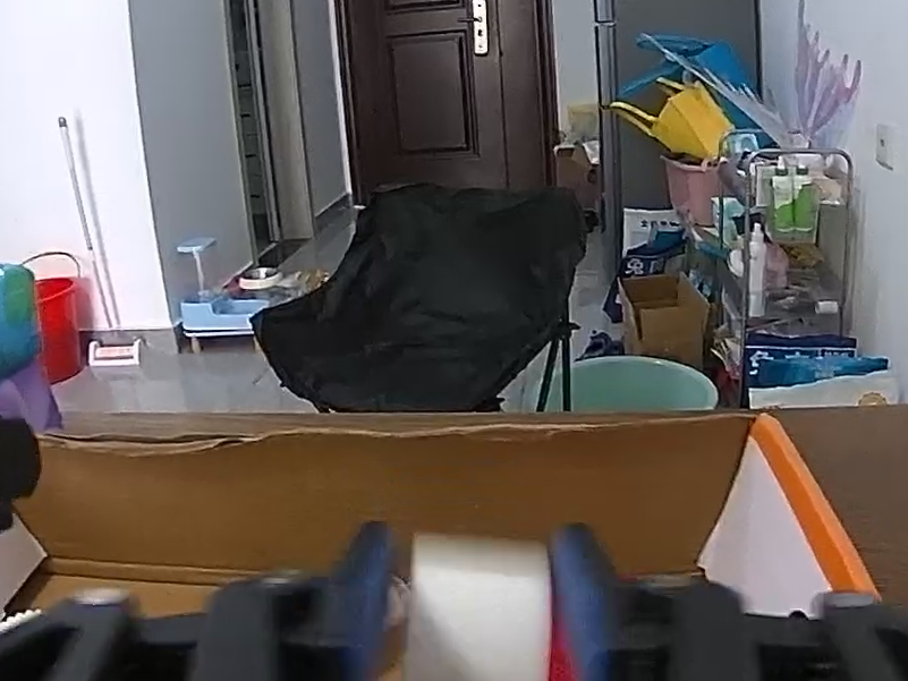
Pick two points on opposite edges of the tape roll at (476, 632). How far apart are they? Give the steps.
Physical size ≈ 2.2 cm
Opposite edges: (404, 649), (549, 661)
Size in the image = sqrt((549 - 404)^2 + (661 - 649)^2) = 145 px
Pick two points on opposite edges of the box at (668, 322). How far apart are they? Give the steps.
Physical size ≈ 21.1 cm
Opposite edges: (625, 322), (707, 322)
Size in the image = 707 - 625 = 82 px
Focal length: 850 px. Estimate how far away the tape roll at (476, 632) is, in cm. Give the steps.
Depth = focal length * physical size / size in the image = 850 * 2.2 / 145 = 12.9 cm
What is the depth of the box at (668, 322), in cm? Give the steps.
Depth = focal length * physical size / size in the image = 850 * 21.1 / 82 = 218.7 cm
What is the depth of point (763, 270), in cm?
185.3
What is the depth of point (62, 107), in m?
2.479
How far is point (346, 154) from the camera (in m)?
4.678
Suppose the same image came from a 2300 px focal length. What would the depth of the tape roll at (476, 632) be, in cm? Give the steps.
Depth = focal length * physical size / size in the image = 2300 * 2.2 / 145 = 34.9 cm
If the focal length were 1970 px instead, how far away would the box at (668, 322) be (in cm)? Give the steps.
Depth = focal length * physical size / size in the image = 1970 * 21.1 / 82 = 506.9 cm
